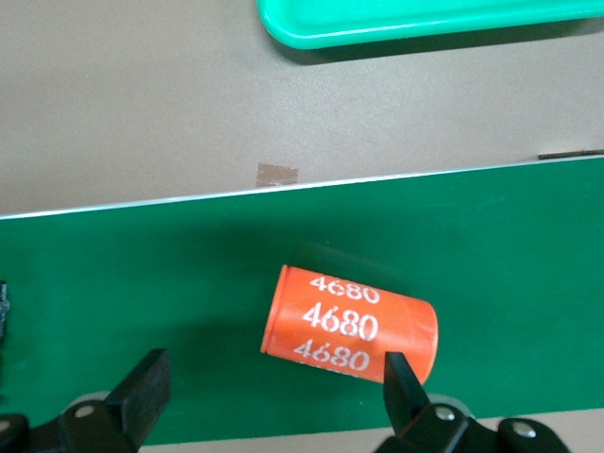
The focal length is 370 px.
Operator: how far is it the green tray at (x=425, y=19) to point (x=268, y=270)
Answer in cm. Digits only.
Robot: 18.5
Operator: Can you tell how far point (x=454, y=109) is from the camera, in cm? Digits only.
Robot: 25.6
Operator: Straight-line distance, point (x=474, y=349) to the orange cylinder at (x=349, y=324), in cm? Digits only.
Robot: 9.4
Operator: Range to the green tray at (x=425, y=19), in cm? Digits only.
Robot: 22.9
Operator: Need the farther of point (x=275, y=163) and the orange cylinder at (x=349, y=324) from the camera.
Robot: point (x=275, y=163)
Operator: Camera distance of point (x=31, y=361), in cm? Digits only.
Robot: 21.3
